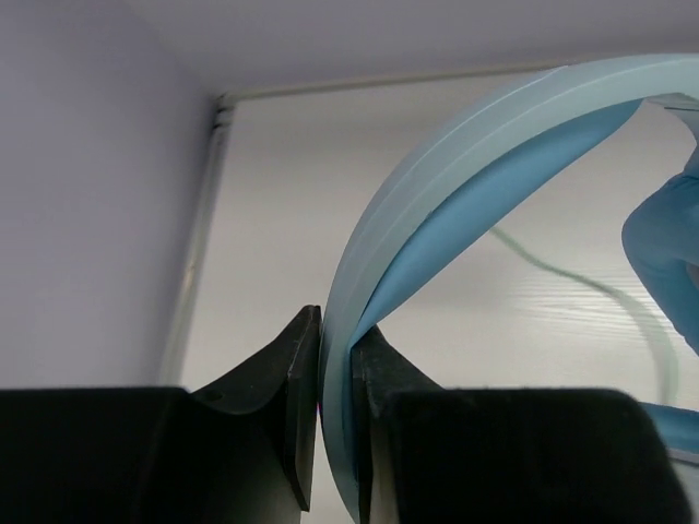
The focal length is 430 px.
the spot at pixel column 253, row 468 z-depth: 58 millimeters.
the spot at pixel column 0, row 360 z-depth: 427 millimeters.
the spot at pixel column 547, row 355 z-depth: 453 millimeters.
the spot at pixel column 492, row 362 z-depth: 467 millimeters.
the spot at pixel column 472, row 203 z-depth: 114 millimeters.
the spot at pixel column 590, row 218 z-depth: 478 millimeters.
